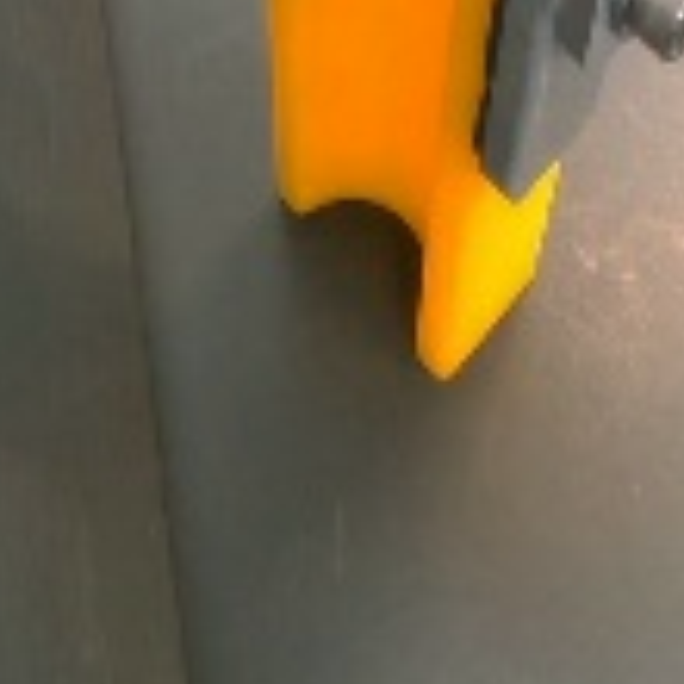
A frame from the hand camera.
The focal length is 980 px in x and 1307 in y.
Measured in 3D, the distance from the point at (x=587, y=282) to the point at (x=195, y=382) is 0.08m.
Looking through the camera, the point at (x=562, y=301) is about 0.19m away.
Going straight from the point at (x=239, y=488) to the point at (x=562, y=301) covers 0.07m.
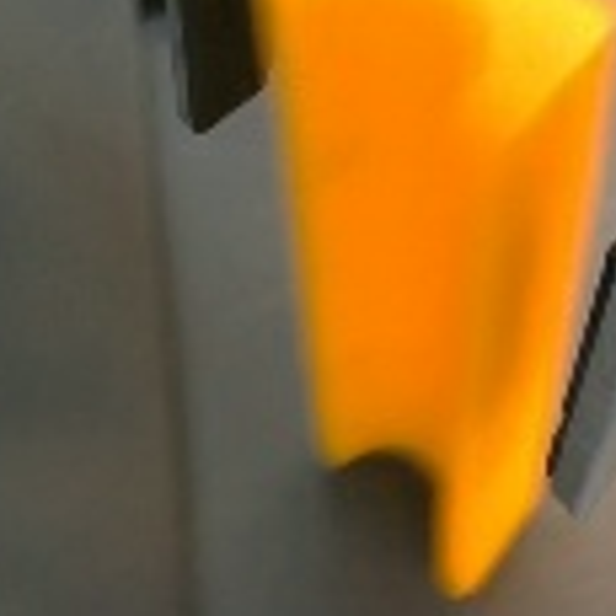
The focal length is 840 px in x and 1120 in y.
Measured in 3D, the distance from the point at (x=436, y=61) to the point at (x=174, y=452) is 0.10m.
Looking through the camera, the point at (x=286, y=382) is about 0.22m away.
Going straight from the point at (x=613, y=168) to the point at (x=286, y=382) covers 0.11m.
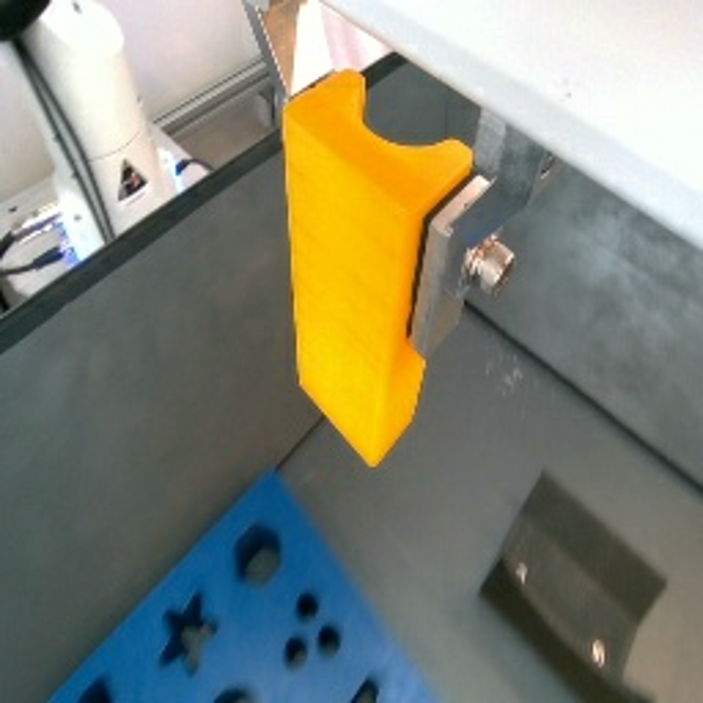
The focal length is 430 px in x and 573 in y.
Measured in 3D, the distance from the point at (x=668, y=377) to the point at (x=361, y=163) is 0.49m.
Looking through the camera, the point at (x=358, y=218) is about 0.13m away.
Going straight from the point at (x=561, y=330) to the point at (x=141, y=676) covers 0.50m.
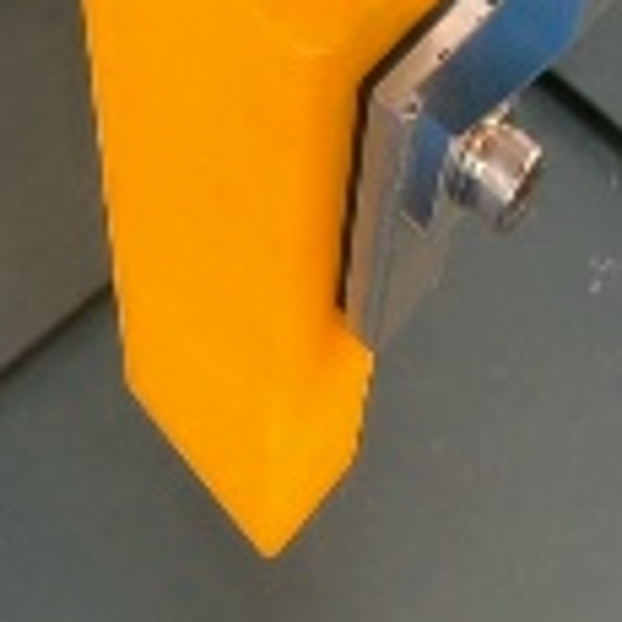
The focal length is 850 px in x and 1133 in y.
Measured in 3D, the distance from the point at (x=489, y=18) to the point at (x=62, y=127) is 0.19m.
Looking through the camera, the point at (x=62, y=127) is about 0.26m away.
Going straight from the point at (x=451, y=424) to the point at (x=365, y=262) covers 0.16m.
